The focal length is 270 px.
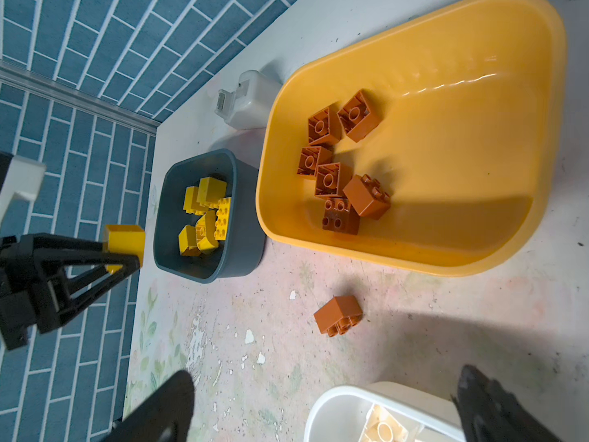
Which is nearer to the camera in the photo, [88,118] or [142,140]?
[88,118]

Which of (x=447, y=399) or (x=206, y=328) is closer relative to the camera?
(x=447, y=399)

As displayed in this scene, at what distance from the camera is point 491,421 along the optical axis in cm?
6.7

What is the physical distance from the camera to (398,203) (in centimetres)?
24.7

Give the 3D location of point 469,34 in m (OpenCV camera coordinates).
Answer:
(0.125, -0.124, 0.186)

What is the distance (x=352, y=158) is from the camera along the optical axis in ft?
0.959

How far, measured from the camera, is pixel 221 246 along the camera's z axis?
0.462 metres

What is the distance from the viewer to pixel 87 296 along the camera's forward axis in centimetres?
26.6

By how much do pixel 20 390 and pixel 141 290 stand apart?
0.270 metres

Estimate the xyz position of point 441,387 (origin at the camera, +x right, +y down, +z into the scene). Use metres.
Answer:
(0.114, 0.121, 0.202)

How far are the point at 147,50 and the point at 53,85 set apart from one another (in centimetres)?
28.9

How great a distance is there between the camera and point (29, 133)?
0.684 meters

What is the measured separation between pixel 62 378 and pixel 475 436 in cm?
87.2

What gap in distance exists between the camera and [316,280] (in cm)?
31.0

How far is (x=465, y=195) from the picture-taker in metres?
0.207

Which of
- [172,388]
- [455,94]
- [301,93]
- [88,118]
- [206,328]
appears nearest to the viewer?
[172,388]

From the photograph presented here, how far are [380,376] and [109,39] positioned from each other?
70.7 cm

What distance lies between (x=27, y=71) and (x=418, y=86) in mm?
838

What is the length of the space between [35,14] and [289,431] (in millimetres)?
741

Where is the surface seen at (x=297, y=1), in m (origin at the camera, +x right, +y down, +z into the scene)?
(0.008, -0.310, 0.421)

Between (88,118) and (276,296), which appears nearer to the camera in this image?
(276,296)

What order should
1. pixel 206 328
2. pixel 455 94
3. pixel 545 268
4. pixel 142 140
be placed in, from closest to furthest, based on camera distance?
pixel 545 268 < pixel 455 94 < pixel 206 328 < pixel 142 140

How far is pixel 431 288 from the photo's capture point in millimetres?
218
